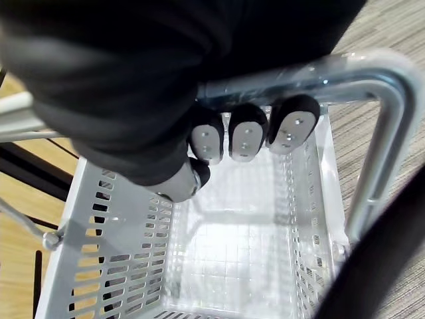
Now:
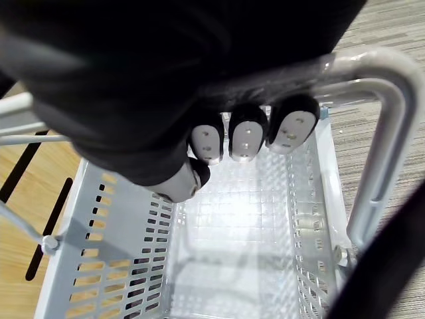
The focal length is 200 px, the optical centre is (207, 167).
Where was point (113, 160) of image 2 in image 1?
on the gripper
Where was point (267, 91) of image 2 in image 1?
on the gripper
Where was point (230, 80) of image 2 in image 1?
on the gripper
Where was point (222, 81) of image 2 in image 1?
on the gripper
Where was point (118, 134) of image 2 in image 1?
on the gripper
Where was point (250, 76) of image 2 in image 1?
on the gripper
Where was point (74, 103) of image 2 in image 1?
on the gripper
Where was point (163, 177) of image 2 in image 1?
on the gripper
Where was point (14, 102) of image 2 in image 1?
on the gripper
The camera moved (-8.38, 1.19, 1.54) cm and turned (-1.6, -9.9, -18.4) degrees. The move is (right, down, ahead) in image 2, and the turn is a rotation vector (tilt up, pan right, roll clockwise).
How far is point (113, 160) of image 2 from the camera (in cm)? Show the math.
Same point in image 1: it moves with the camera, so can't triangulate
Depth by eye: about 6.9 cm
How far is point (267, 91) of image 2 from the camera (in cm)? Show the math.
Same point in image 1: it moves with the camera, so can't triangulate
Depth by eye: about 7.0 cm
